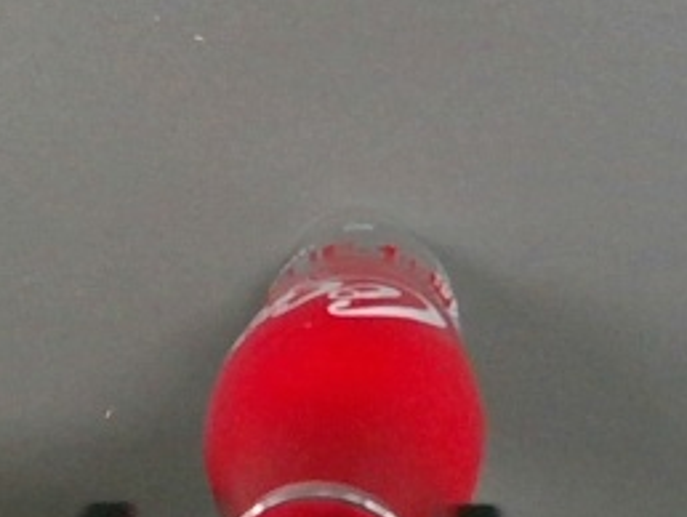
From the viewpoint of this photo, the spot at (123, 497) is thirteen inches away.
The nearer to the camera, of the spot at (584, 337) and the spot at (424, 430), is the spot at (424, 430).
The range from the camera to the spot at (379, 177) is twelve inches.
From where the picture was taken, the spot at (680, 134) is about twelve inches away.
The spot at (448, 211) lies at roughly twelve inches from the camera.
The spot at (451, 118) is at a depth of twelve inches.
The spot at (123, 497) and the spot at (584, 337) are six inches apart.
